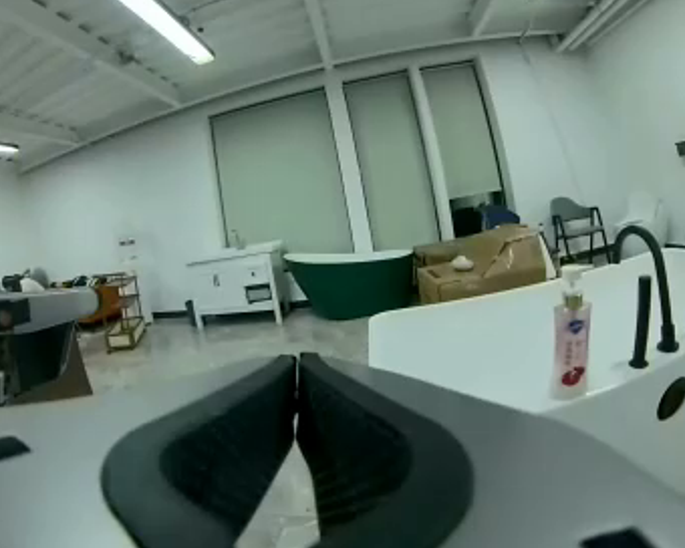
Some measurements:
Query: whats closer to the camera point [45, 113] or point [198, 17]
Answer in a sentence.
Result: Point [198, 17] is nearer.
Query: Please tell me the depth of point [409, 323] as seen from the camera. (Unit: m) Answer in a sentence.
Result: Its depth is about 1.15 m.
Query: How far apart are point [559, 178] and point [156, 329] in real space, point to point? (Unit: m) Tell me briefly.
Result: Estimated: 5.28 m.
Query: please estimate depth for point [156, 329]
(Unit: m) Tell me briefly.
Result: About 3.47 m from the camera.
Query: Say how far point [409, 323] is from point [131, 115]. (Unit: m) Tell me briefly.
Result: About 4.38 m.
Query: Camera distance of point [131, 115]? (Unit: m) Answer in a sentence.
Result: Its depth is about 3.20 m.
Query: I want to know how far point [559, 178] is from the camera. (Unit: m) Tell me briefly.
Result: Roughly 3.23 m.
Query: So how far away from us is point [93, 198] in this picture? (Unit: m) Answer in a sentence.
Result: Its depth is about 3.69 m.
